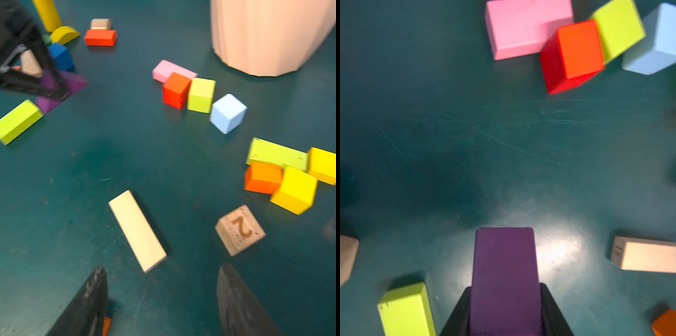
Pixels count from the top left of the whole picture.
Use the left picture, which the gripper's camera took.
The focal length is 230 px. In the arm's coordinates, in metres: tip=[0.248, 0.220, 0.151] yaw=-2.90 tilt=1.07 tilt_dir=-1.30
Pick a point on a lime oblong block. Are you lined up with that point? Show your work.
Lime oblong block: at (16, 120)
Going straight down, the gripper lands at: (166, 302)
Error right in the picture ≈ -0.206 m
Error up in the picture ≈ 0.197 m
Picture right, in the arm's axes = (cos(yaw), sin(yaw)) = (cos(-2.90), sin(-2.90)) = (-0.971, -0.239)
Picture up, in the arm's axes = (-sin(yaw), cos(yaw)) = (0.239, -0.971)
Move = error right × picture right + error up × picture up = -0.206 × (-0.971, -0.239) + 0.197 × (0.239, -0.971) = (0.247, -0.142) m
Target = tip + move = (0.248, 0.220) + (0.247, -0.142) = (0.495, 0.078) m
Length of the move = √(0.247² + (-0.142)²) = 0.285 m
Lined up (within 0.02 m)? 0.285 ≥ 0.02, so no
